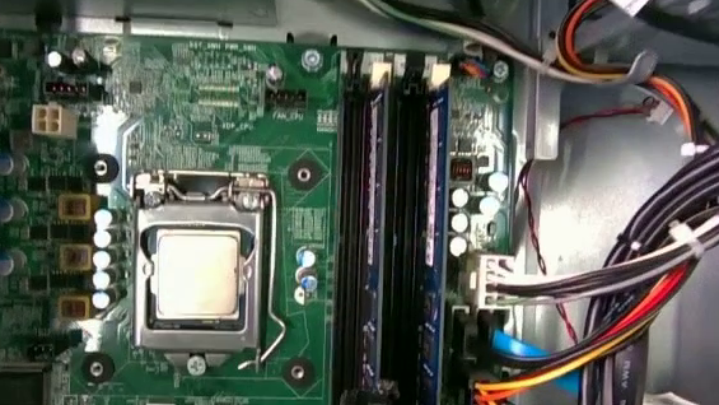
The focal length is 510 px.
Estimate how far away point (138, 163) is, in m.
0.187
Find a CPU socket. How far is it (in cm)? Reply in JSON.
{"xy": [202, 251], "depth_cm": 18.4}
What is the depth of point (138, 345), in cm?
18.5
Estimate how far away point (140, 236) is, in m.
0.182
